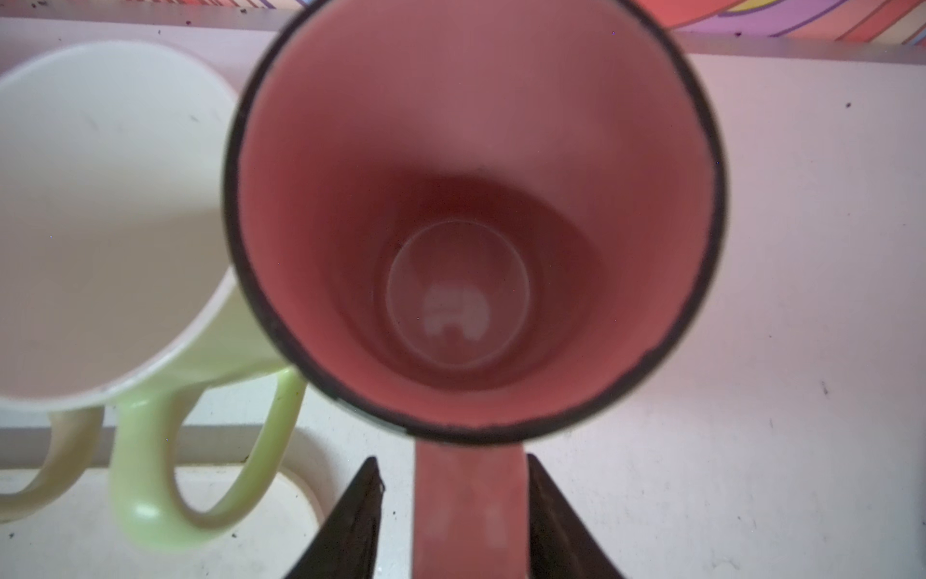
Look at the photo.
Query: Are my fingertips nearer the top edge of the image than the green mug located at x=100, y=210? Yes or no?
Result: No
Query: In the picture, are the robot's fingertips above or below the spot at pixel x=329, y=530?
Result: Above
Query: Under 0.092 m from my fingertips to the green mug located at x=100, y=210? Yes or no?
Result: No
